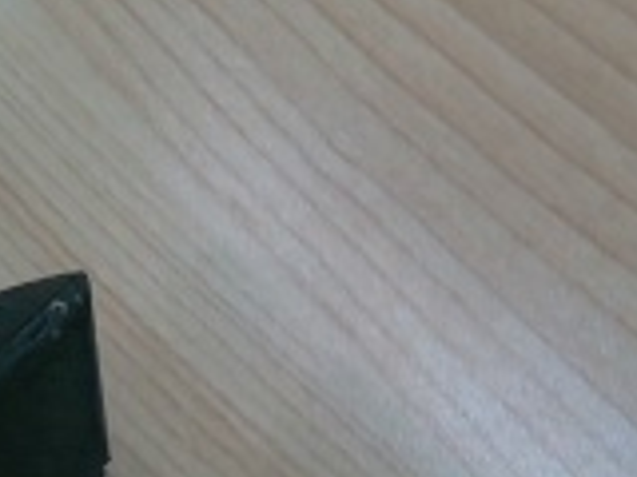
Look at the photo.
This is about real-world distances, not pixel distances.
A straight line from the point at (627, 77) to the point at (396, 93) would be 1.5 inches long.
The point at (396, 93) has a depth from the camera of 5.8 inches.
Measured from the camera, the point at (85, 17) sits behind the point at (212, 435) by 1.6 inches.
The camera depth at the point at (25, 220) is 5.6 inches.
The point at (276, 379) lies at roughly 4.9 inches from the camera.
